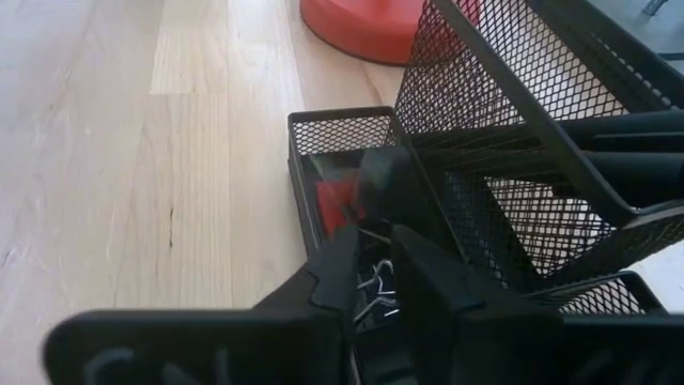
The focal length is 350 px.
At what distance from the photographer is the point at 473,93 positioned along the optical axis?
125 mm

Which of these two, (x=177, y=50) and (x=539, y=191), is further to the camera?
(x=177, y=50)

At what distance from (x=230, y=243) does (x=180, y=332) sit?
13.2 centimetres

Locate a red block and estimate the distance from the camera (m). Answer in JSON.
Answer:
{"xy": [337, 203], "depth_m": 0.165}

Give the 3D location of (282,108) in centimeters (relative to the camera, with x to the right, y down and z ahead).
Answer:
(-3.6, -5.3, 21.7)

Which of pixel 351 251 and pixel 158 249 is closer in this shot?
pixel 351 251

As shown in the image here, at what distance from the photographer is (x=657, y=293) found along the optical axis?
6.63 inches

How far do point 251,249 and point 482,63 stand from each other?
12.0 centimetres

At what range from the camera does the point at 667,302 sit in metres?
0.167

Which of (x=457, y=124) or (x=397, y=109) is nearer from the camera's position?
(x=457, y=124)

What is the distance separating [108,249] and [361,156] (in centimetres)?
12.5

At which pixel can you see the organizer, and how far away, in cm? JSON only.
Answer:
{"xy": [342, 135], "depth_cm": 17.9}

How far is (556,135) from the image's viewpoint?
0.282 feet

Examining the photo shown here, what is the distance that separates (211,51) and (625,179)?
0.246 meters

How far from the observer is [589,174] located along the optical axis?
3.09 inches

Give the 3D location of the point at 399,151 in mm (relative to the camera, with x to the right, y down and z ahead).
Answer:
(29, -21, 173)

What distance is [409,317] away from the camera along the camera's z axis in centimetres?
8.4

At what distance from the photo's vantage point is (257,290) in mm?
150

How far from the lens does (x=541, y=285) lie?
0.372ft
